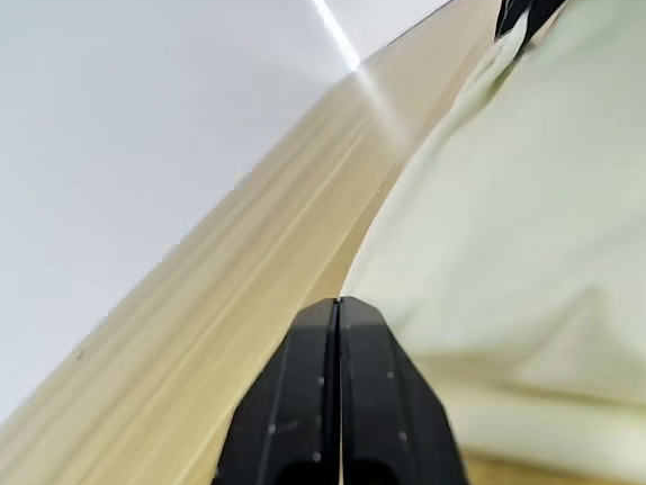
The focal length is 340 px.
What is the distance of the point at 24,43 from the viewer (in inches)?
20.03

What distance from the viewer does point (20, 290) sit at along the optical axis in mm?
491

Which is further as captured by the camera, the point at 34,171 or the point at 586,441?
the point at 34,171

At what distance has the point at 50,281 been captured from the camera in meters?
0.515

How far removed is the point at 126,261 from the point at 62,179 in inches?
5.97

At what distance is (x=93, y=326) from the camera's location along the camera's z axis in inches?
21.40

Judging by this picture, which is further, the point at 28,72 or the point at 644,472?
the point at 28,72

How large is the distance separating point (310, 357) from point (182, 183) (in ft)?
2.138

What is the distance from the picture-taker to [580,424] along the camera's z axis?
0.093m

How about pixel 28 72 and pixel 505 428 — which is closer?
pixel 505 428

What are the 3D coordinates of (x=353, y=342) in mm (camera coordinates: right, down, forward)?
(7, 21, 70)

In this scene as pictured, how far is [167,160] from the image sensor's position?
25.09 inches

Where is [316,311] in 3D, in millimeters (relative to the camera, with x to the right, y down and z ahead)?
(-2, 18, 89)

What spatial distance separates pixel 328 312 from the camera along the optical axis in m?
0.087

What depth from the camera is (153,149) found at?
2.047ft

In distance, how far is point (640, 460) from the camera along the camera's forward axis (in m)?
0.087

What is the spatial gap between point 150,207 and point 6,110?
0.222m

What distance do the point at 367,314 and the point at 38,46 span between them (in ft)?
2.245

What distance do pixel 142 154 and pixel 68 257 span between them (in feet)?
0.681

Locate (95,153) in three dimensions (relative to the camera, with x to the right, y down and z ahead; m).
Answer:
(-0.366, -0.142, 0.566)

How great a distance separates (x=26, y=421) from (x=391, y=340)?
595mm
